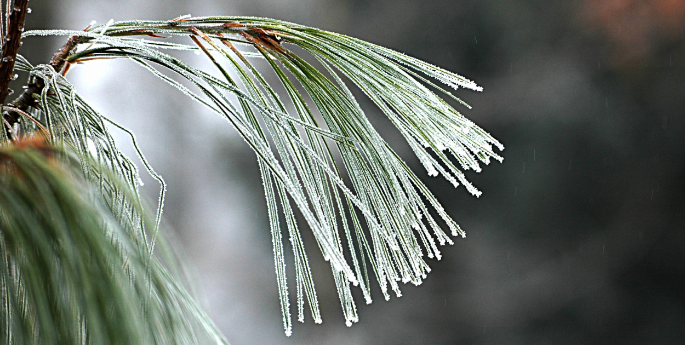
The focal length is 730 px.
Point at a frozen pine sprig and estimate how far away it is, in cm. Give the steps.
Location: (318, 142)
Edges: (27, 33), (462, 235)
Apparent size = √((462 − 27)² + (235 − 33)²) = 480 px
Actual size ≈ 24.0 cm
Distance = focal length × actual size ÷ apparent size = 730 × 24.0 ÷ 480 = 36.5 cm
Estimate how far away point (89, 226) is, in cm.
24.7
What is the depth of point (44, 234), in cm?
25.3
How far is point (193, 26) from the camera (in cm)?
36.4
